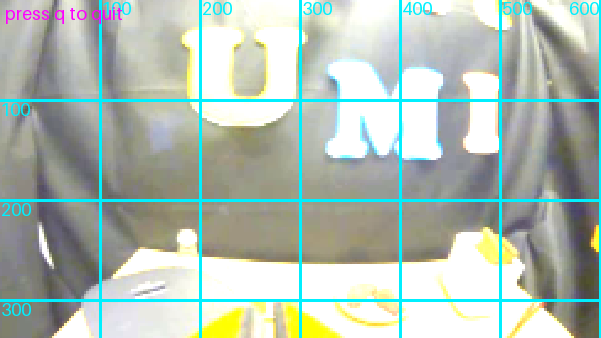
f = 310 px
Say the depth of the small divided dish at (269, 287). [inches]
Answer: About 29.9 inches.
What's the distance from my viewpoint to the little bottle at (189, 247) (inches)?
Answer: About 26.9 inches.
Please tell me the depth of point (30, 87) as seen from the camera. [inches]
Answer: About 26.2 inches.
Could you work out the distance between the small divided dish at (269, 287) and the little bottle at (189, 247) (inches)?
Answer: About 9.9 inches.
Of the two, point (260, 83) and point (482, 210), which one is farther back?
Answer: Point (482, 210).
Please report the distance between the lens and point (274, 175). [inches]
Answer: About 34.9 inches.
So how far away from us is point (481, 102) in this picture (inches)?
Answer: About 36.5 inches.
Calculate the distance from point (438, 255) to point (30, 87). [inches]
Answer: About 62.5 inches.
